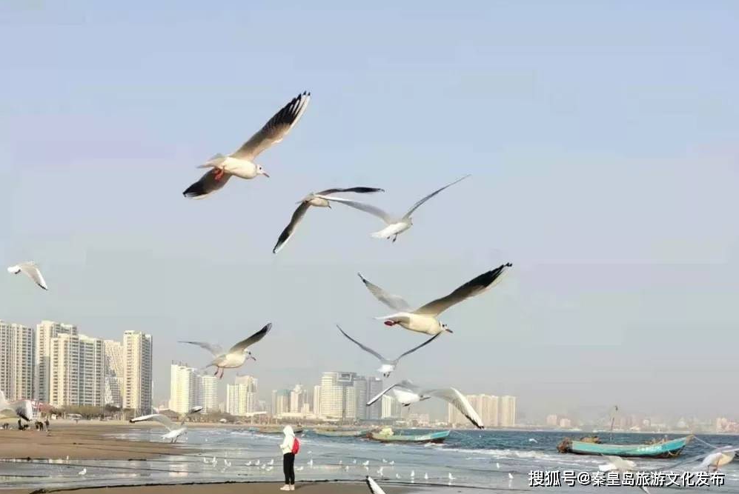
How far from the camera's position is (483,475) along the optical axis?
94.4 ft

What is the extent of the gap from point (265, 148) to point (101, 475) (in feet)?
39.5

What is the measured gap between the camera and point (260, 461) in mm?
30737

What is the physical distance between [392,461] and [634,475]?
559 inches

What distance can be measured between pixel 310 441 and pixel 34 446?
32.9 m

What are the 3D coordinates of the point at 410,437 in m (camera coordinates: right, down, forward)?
(2.62, 12.23, 66.06)

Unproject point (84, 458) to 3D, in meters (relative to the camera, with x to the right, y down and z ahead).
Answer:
(-8.36, 6.21, 30.24)

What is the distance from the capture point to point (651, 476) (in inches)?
1028

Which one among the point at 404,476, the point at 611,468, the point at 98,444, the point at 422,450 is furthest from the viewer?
the point at 422,450

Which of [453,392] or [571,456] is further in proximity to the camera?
[571,456]

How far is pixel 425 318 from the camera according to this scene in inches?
500

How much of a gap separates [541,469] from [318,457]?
7973 mm

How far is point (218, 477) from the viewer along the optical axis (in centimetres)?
2300

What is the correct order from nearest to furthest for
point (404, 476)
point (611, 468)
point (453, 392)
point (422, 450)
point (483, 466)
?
point (453, 392) < point (611, 468) < point (404, 476) < point (483, 466) < point (422, 450)

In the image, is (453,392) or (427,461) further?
(427,461)

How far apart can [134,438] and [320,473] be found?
97.5 ft

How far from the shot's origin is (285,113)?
1310cm

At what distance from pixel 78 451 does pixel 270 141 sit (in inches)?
942

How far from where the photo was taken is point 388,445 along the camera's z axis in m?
59.1

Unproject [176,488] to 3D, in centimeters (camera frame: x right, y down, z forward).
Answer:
(-363, 453, 1928)

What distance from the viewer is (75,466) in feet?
84.4

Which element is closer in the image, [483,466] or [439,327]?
[439,327]

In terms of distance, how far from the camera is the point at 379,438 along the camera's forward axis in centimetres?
6750
